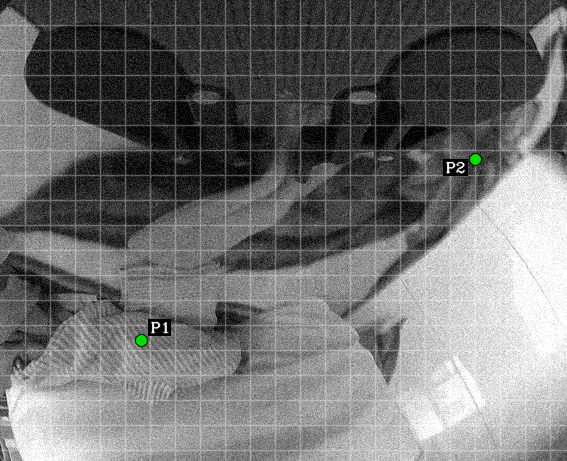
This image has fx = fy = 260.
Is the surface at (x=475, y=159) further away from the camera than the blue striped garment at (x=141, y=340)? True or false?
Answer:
True
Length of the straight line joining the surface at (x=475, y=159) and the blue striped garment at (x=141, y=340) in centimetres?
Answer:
Roughly 56.9 cm
